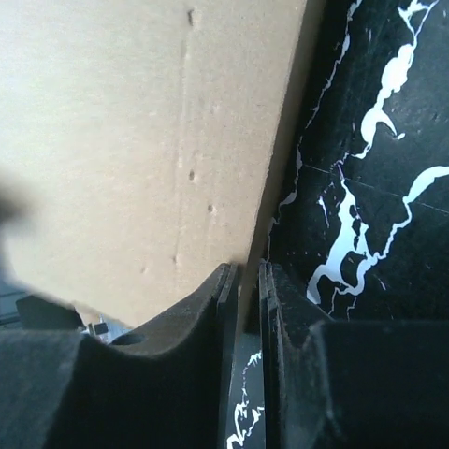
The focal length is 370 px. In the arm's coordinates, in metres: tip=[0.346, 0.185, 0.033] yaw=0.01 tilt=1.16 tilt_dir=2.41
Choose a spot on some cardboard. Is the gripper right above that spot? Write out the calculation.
Cardboard: pixel (151, 214)
Spot straight below the gripper: (289, 261)
Offset right in the image ≈ -0.052 m
Offset up in the image ≈ 0.017 m
Image right, in the arm's axes = (cos(yaw), sin(yaw)) = (cos(0.01), sin(0.01)) = (1.000, 0.010)
Image up, in the arm's axes = (-sin(yaw), cos(yaw)) = (-0.010, 1.000)
Move = offset right * image right + offset up * image up = -0.052 * (1.000, 0.010) + 0.017 * (-0.010, 1.000) = (-0.052, 0.016) m
Target = tip + move = (0.346, 0.185) + (-0.052, 0.016) = (0.294, 0.201) m
Distance to move = sqrt((-0.052)^2 + 0.016^2) = 0.054 m
Lined up (within 0.02 m)? 0.054 >= 0.02, so no
